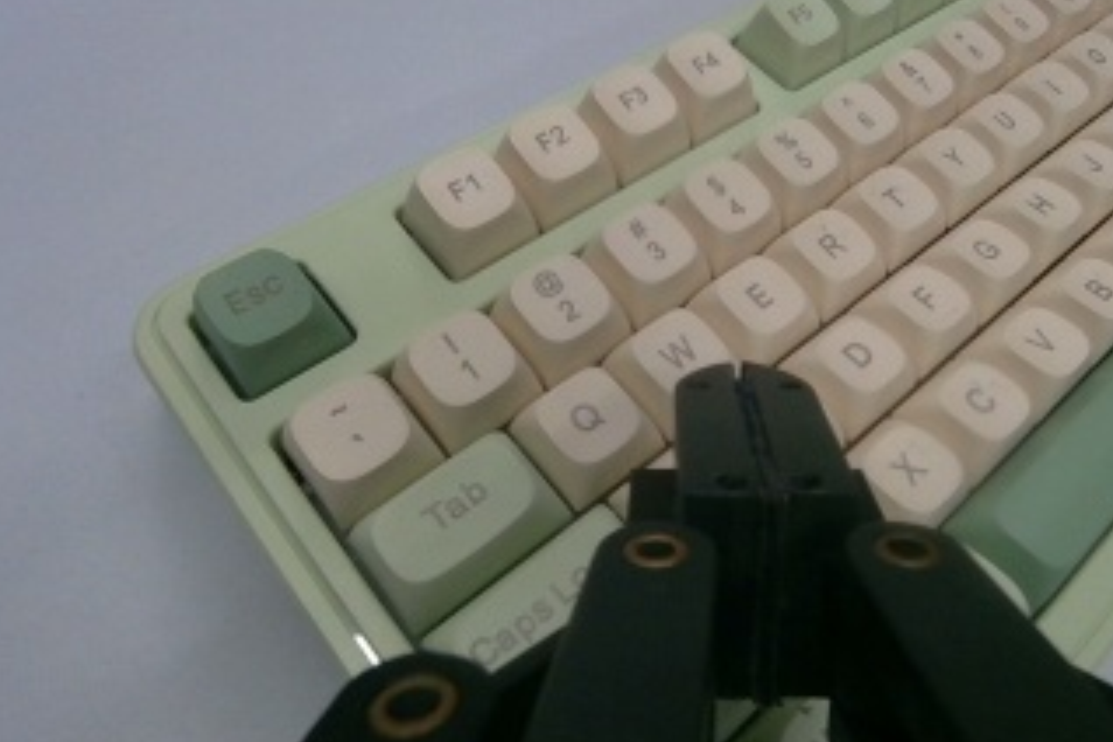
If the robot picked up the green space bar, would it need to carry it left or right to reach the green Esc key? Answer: left
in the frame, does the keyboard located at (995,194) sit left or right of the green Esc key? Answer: right
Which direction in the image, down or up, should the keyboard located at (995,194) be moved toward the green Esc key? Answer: down
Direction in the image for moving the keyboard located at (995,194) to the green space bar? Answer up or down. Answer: down
